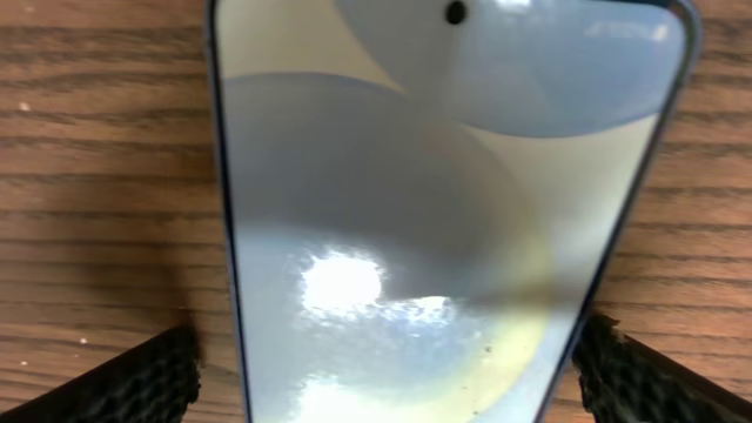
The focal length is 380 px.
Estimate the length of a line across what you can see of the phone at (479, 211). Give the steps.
Actual size ≈ 8.3 cm
Edges: (225, 211), (625, 211)
Apparent size = 625 − 225 = 400 px
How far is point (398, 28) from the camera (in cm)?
6.3
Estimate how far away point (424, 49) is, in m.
0.064
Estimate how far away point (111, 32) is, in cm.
6.5
